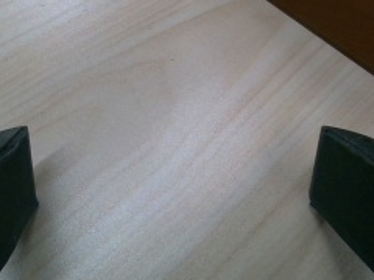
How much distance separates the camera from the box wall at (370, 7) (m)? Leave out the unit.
0.133

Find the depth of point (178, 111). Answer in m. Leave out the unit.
0.128

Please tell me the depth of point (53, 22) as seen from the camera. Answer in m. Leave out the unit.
0.135

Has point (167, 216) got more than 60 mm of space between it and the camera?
Yep.

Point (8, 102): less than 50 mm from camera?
Nope.

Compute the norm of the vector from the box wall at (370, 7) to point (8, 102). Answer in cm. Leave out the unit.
13.9

